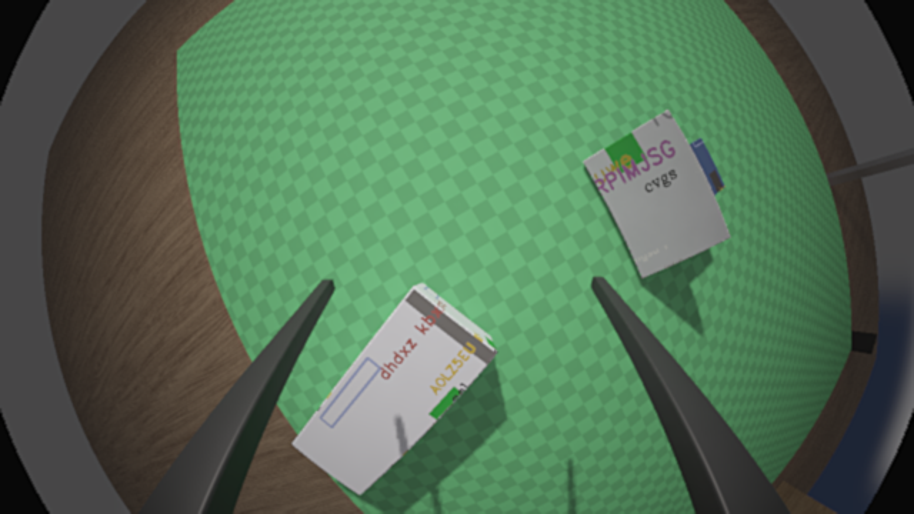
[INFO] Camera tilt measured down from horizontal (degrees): 87 deg
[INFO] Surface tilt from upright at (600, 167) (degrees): 48 deg
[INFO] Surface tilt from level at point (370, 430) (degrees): 0 deg
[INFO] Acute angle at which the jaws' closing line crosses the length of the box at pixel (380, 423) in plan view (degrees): 51 deg
